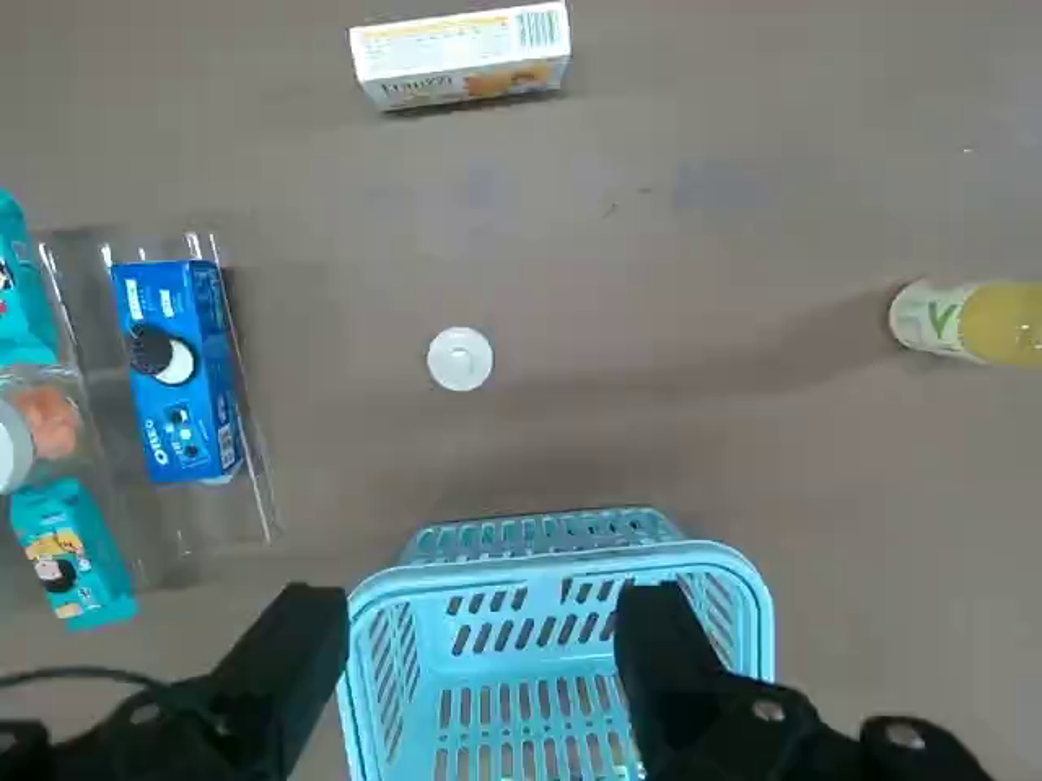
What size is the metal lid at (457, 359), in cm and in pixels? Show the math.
Real size: about 6.3 cm
Opposite edges: (425, 359), (494, 359)
Apparent size = 494 - 425 = 69 px
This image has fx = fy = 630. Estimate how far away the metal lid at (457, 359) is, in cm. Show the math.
Distance = focal length * real size / apparent size = 630 * 6.3 / 69 = 57.5 cm
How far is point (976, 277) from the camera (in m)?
0.60
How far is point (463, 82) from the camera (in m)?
0.49
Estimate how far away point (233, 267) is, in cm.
56.3
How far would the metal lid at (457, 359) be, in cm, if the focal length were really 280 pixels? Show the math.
Distance = focal length * real size / apparent size = 280 * 6.3 / 69 = 25.6 cm
